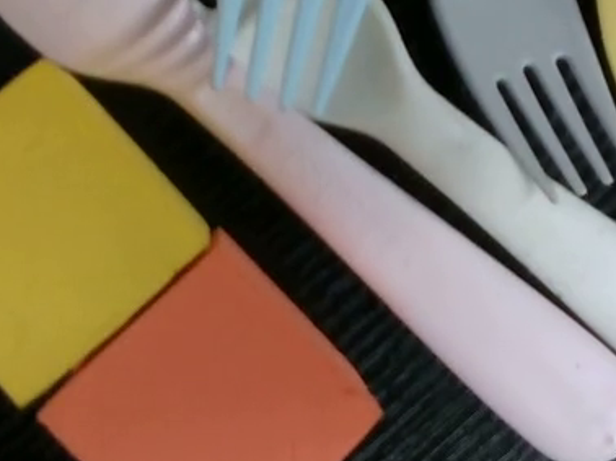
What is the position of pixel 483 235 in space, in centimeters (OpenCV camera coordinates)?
(3.2, 0.1, 17.7)

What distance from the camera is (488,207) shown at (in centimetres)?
17.6

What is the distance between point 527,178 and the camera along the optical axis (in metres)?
0.176

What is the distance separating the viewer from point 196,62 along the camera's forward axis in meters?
0.169

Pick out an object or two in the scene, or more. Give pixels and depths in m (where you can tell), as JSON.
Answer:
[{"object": "white fork", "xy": [600, 280], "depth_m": 0.177}, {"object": "yellow cube", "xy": [31, 225]}, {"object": "orange cube", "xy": [209, 421]}, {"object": "pink fork", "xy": [356, 232], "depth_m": 0.174}]

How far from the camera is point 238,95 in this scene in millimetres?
170

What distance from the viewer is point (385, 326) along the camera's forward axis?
0.186 metres

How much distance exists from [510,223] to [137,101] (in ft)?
0.230

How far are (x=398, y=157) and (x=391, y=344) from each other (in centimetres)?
3.6

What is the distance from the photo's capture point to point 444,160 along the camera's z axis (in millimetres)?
174

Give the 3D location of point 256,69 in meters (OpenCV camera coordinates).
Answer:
(-0.009, -0.028, 0.169)

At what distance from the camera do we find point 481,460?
0.189m

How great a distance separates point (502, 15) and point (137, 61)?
0.065 meters

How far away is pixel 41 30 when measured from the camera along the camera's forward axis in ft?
0.544

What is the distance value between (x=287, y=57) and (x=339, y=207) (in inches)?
1.09
